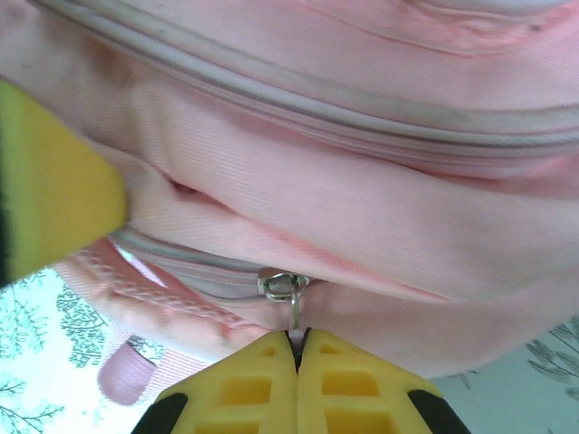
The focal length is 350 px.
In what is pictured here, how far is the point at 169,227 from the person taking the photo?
0.10 meters

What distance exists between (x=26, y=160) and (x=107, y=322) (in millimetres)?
149

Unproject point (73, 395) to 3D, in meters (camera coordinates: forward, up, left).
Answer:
(0.178, -0.091, 0.111)

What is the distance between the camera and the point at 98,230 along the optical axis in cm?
8.2

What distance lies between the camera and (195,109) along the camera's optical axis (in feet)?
0.31

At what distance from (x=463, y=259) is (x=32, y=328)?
21.6cm

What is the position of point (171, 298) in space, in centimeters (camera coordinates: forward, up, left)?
(10.9, -2.5, 3.7)

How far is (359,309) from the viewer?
0.11m

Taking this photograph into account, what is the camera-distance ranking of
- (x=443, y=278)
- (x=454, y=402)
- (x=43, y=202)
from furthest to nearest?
(x=454, y=402) > (x=443, y=278) > (x=43, y=202)

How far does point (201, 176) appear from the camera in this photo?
0.306ft

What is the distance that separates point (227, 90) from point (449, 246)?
6.9 centimetres

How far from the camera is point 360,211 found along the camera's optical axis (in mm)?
85

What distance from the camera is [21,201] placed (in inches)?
2.39

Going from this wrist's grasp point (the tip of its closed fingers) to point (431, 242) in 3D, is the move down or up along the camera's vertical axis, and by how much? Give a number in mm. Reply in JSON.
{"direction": "up", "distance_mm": 29}

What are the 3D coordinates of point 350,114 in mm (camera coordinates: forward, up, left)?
(90, 26, -15)

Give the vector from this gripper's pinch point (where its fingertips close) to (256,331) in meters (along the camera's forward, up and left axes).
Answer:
(0.014, 0.001, 0.012)

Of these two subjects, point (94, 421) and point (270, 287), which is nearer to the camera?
point (270, 287)

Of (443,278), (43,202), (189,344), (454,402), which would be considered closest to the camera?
(43,202)

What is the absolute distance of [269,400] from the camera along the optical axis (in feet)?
0.21

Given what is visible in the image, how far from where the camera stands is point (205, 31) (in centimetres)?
9.7

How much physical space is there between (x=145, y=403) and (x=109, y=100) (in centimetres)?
14.3

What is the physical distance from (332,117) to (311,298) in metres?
0.05

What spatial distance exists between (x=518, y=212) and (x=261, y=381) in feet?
0.25

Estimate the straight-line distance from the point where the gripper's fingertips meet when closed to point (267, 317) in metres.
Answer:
0.01

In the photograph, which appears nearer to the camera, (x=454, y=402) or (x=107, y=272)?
(x=107, y=272)

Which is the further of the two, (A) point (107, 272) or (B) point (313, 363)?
(A) point (107, 272)

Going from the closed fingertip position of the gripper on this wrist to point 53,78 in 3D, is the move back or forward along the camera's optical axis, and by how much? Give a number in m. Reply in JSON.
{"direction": "forward", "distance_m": 0.020}
